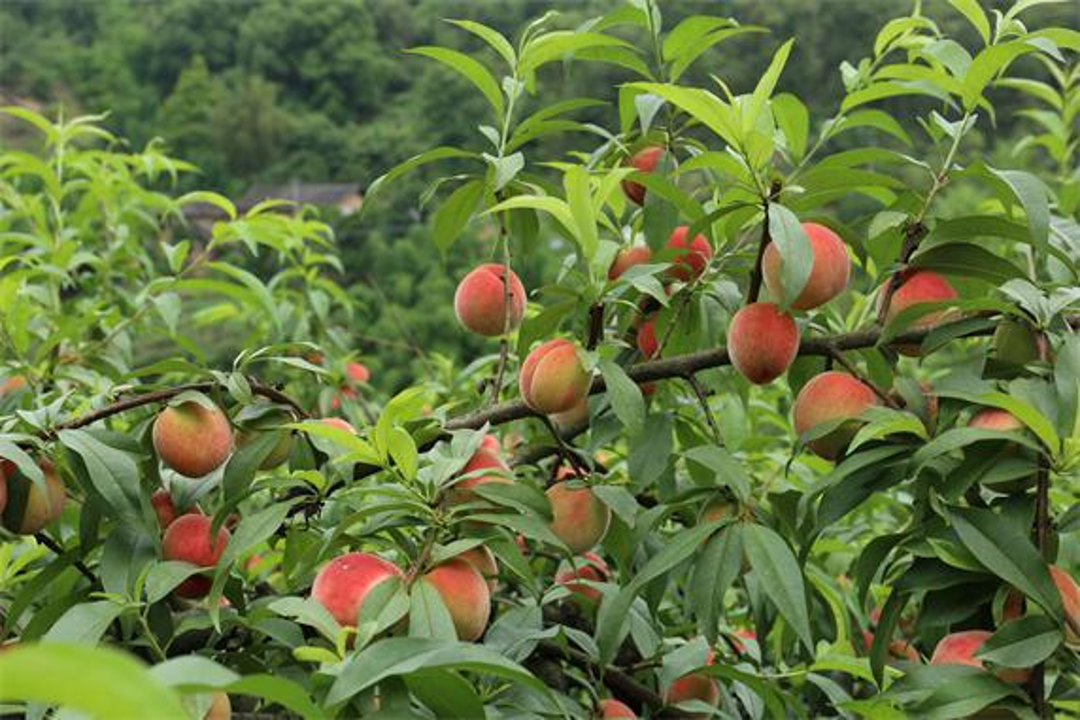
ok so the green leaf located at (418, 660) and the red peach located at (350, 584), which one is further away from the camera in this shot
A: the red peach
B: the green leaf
A
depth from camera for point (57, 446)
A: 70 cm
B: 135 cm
B
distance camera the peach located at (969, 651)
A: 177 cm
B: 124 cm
B
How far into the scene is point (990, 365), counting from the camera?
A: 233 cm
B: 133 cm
B
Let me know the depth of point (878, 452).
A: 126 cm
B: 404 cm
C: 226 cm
A
